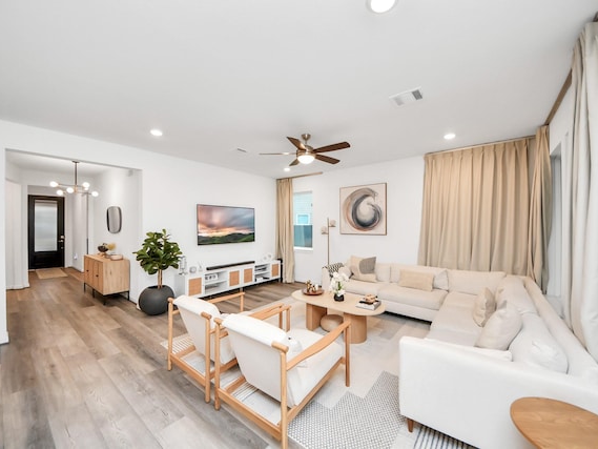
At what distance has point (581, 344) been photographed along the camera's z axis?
57.9 inches

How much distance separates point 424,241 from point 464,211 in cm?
76

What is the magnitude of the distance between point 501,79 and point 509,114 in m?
0.90

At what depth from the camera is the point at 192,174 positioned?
4790mm

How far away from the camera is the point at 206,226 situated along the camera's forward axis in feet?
16.3

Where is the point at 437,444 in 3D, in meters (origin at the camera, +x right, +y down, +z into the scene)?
(0.93, 1.46, 1.59)

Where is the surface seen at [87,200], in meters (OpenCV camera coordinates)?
(-5.65, -0.64, 6.64)

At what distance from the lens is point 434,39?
161 centimetres

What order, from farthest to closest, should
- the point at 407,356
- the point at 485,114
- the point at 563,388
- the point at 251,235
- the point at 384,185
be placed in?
the point at 251,235 > the point at 384,185 > the point at 485,114 > the point at 407,356 > the point at 563,388

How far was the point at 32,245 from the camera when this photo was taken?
723 cm

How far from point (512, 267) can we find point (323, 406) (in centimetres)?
338

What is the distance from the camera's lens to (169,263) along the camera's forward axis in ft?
13.4

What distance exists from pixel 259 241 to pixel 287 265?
0.93 meters

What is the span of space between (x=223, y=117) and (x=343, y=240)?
349 cm

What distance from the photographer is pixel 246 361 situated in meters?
1.82

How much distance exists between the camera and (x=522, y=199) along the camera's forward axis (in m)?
3.34

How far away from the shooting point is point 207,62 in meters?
1.90

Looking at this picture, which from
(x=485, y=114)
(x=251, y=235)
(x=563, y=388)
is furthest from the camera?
(x=251, y=235)

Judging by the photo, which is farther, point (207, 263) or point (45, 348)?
point (207, 263)

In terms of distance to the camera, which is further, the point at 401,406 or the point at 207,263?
the point at 207,263

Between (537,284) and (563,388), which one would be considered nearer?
(563,388)

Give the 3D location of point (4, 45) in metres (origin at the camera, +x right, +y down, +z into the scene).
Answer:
(-2.05, -1.25, 1.75)

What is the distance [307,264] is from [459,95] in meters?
4.48
